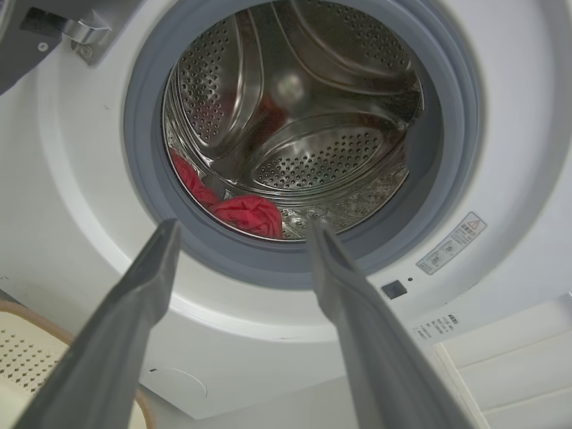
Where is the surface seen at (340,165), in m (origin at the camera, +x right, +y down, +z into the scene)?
(0.122, -0.112, 0.753)

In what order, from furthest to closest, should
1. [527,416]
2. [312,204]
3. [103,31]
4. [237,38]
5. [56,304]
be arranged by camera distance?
[527,416], [312,204], [237,38], [56,304], [103,31]

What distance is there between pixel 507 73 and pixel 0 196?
528mm

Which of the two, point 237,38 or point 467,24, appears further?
point 237,38

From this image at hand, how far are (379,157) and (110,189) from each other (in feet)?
1.891

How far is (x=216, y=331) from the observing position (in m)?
0.437

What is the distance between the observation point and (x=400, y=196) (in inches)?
15.59

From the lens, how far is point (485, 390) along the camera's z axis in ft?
6.261

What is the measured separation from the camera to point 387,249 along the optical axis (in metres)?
0.373

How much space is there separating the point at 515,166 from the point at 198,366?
1.571 ft

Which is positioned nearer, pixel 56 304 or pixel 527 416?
pixel 56 304

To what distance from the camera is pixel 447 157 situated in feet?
1.025

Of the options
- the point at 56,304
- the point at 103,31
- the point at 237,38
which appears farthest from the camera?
the point at 237,38

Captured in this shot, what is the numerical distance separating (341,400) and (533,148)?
39.91 inches

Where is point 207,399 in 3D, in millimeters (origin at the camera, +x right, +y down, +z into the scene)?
(-136, 321, 541)

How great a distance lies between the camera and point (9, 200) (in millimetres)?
337

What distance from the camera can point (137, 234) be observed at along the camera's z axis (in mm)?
382

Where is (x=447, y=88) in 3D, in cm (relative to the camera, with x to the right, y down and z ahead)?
(13.3, -10.5, 27.9)

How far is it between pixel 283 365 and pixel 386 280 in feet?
0.651

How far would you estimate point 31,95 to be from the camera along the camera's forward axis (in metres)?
0.272

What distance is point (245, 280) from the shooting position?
406 mm

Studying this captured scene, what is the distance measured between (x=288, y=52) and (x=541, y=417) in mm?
2346
